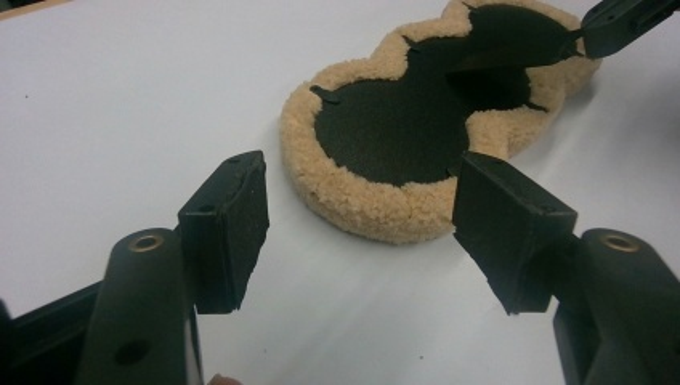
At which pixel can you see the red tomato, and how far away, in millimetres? I can't find the red tomato in this picture.
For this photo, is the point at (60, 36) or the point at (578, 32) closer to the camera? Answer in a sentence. The point at (578, 32) is closer to the camera.
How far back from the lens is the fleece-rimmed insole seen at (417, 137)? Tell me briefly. Estimated at 199 millimetres.
